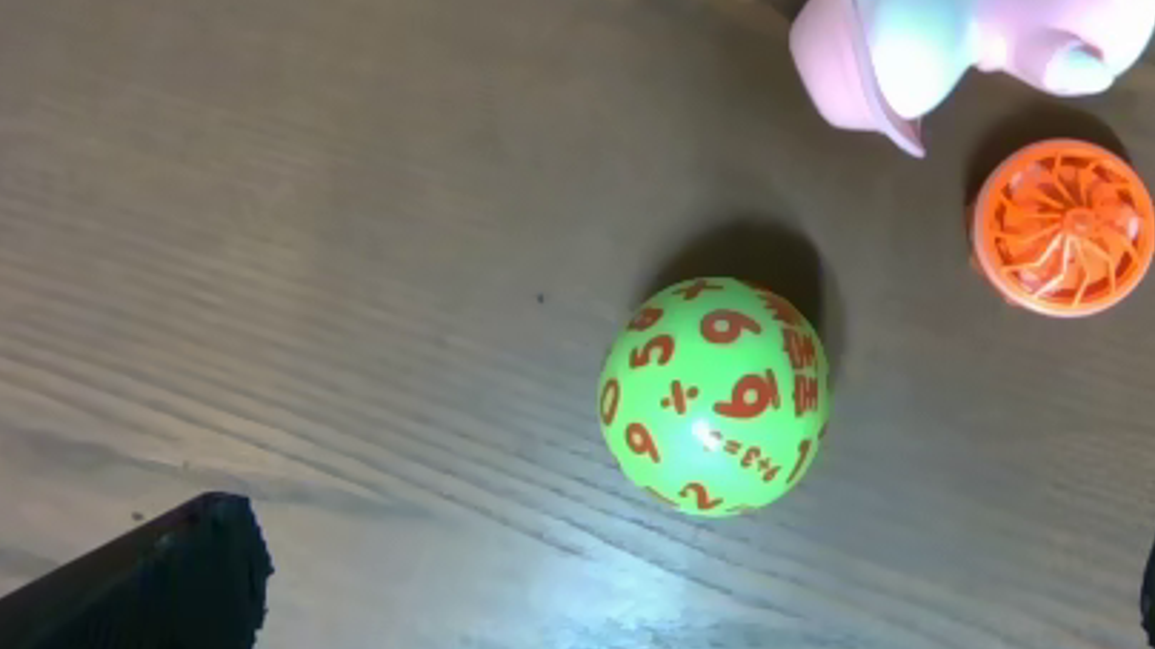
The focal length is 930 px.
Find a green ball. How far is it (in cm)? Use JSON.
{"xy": [716, 393], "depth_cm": 23.5}
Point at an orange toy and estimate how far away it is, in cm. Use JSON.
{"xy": [1064, 212], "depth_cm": 26.9}
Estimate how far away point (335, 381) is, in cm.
31.3
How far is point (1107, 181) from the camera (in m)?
0.270
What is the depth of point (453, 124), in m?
0.315
